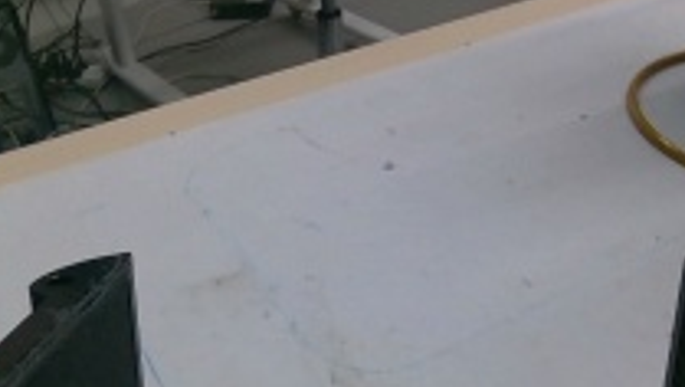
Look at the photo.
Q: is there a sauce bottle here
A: Nope
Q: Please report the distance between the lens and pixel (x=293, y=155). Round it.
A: 0.36 m
